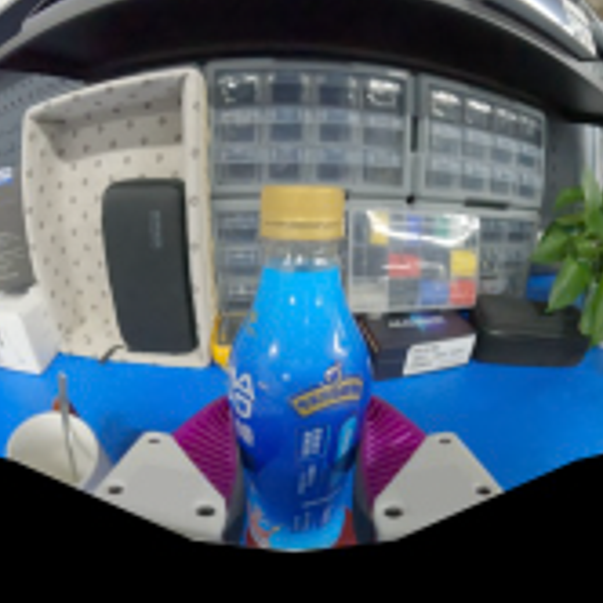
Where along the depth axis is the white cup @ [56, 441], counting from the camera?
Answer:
roughly 0.166m
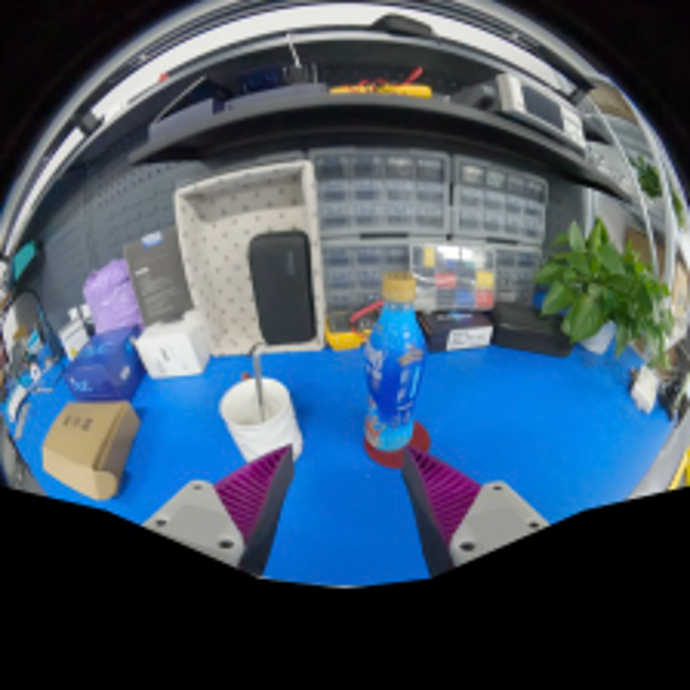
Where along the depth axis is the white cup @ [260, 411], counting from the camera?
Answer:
roughly 0.318m
